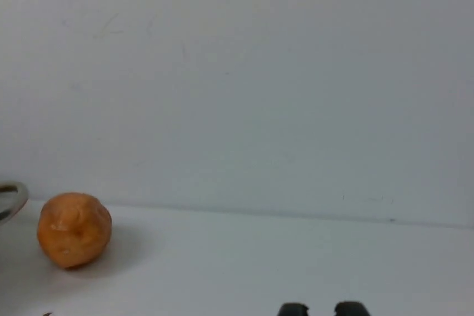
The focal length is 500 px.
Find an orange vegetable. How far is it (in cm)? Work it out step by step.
Pixel: (75, 218)
Edge pixels: (74, 192), (74, 267)
Size in the image = 267 - 192 = 75 px
Real size ≈ 6.7 cm
Distance from the camera = focal length × real size / size in the image = 500 × 6.7 / 75 = 44.7 cm
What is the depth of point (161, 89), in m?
0.533
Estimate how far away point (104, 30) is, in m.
0.503
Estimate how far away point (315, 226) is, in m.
0.595
